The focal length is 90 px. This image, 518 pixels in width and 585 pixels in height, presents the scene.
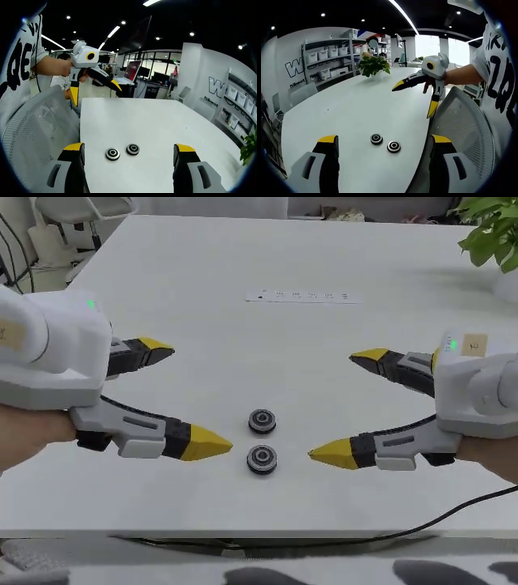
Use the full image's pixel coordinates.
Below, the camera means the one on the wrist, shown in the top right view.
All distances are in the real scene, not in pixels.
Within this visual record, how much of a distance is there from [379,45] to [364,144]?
4.77 meters

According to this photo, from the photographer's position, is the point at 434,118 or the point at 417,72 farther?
the point at 434,118

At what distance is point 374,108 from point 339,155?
1.025 ft

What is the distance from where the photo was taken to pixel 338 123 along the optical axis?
0.36 metres

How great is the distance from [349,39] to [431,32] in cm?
490.8

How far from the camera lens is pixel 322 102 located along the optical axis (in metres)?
0.57

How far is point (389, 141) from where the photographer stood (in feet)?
0.91

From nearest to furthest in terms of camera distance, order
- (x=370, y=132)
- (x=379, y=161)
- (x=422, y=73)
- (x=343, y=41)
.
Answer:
1. (x=379, y=161)
2. (x=422, y=73)
3. (x=370, y=132)
4. (x=343, y=41)

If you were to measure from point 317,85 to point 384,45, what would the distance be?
406.7 cm

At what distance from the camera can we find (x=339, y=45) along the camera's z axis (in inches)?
88.25

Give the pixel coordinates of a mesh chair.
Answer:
[466,120]

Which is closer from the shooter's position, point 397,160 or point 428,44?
point 397,160

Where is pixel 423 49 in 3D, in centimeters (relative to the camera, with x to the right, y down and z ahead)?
(224.5, -296.5, 434.9)

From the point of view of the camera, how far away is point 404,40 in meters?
1.83

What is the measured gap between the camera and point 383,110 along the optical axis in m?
0.45

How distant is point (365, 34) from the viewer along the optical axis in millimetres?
3207

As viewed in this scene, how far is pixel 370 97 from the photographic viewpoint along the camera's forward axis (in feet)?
1.95

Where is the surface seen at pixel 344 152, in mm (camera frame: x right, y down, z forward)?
(-155, 195, 228)
